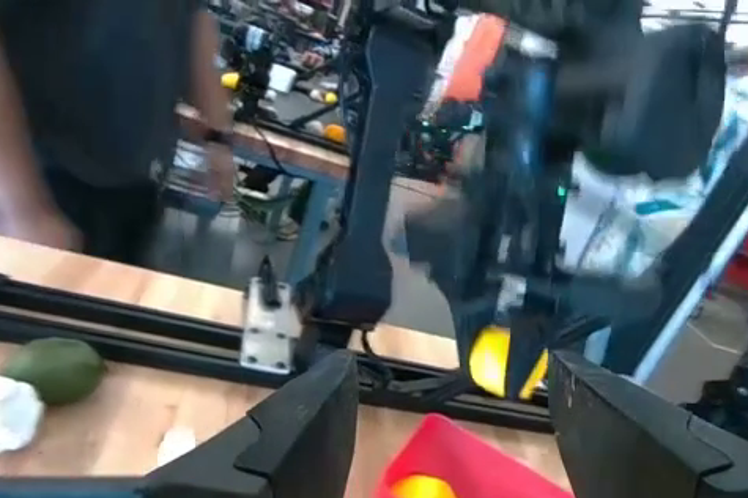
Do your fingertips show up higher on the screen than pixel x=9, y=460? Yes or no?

yes

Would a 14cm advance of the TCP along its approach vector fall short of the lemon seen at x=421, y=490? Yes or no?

yes

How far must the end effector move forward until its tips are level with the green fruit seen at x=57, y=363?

273mm

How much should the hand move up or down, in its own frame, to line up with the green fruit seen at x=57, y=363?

down 145mm

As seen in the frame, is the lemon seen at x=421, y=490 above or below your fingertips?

below

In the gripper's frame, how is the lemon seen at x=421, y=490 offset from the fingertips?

left 4mm / down 257mm / forward 255mm

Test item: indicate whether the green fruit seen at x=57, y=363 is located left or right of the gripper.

left

